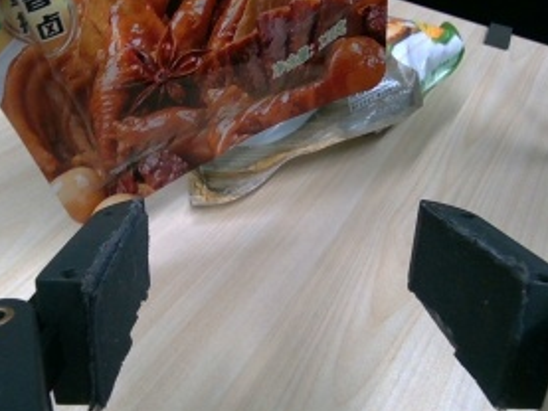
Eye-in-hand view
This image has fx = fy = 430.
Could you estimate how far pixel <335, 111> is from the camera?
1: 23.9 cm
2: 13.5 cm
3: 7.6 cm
1
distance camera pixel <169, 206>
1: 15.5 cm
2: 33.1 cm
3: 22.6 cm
3
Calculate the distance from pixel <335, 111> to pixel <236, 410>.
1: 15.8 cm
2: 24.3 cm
1
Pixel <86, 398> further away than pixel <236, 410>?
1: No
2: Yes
1
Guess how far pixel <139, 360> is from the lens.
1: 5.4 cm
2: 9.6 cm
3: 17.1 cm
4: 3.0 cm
3
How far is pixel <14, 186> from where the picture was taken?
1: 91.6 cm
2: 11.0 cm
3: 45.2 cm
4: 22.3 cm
4
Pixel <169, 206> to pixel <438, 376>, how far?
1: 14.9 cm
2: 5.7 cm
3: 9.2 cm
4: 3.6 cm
1
